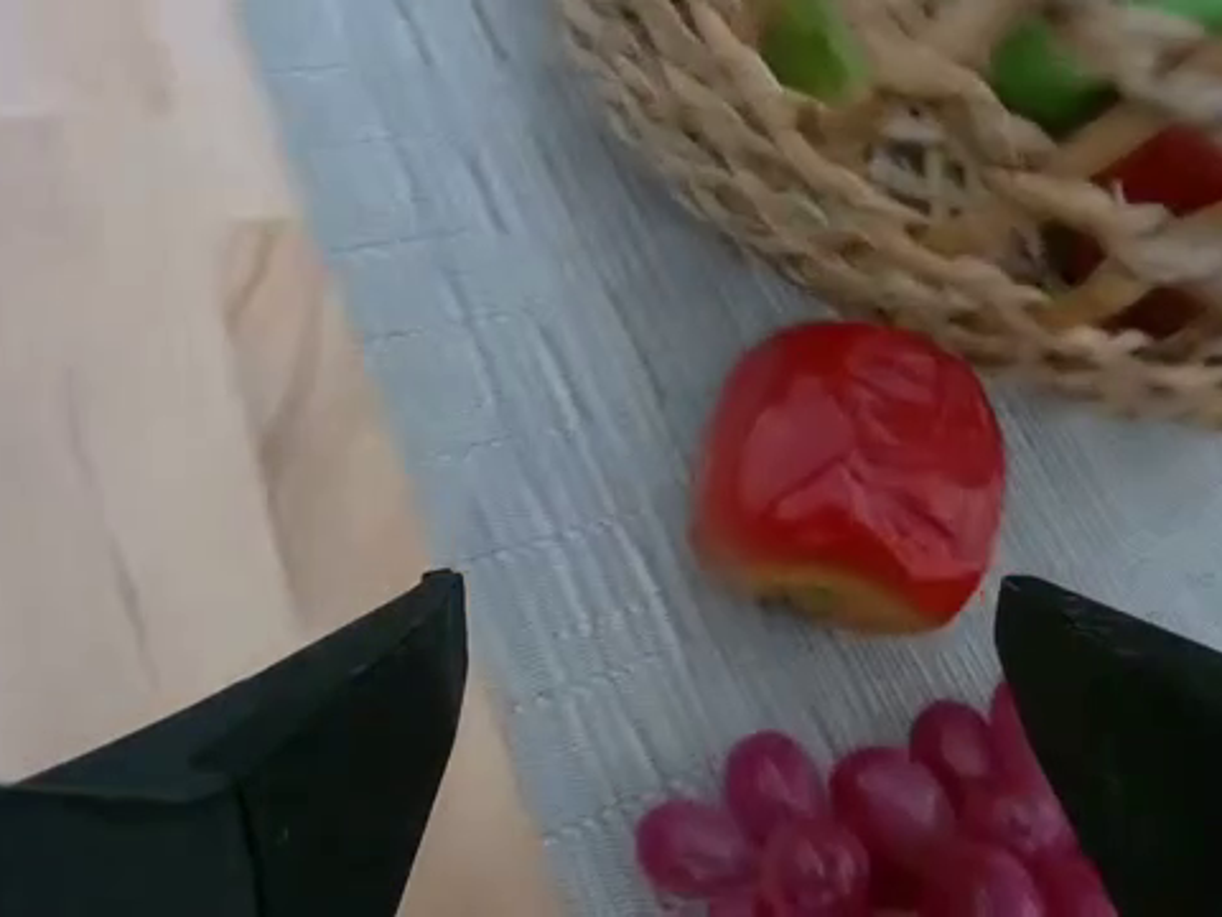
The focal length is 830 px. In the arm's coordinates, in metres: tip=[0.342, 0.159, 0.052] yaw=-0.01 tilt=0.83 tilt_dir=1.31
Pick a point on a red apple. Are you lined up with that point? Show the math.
Red apple: at (854, 449)
Spot straight below the gripper: (638, 691)
Gap right in the image: about 0.027 m
Gap up in the image: about 0.034 m
Image right, in the arm's axes = (cos(yaw), sin(yaw)) = (cos(-0.01), sin(-0.01)) = (1.000, -0.010)
Image up, in the arm's axes = (-sin(yaw), cos(yaw)) = (0.010, 1.000)
Move = gap right * image right + gap up * image up = 0.027 * (1.000, -0.010) + 0.034 * (0.010, 1.000) = (0.027, 0.034) m
Target = tip + move = (0.342, 0.159) + (0.027, 0.034) = (0.369, 0.193) m
Distance to move = sqrt(0.027^2 + 0.034^2) = 0.043 m
Lined up (within 0.02 m)? 0.043 >= 0.02, so no
